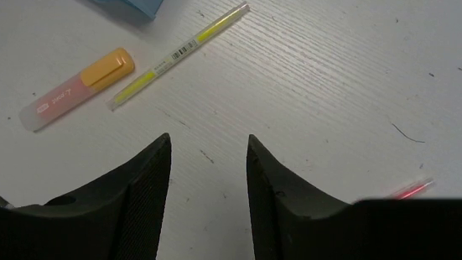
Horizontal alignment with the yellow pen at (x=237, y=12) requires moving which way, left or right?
right

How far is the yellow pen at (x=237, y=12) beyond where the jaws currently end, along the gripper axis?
about 0.160 meters

